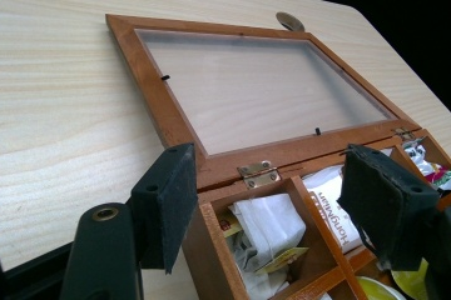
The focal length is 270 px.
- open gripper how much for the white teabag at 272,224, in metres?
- Around 0.04m.
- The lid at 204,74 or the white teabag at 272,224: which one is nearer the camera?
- The white teabag.
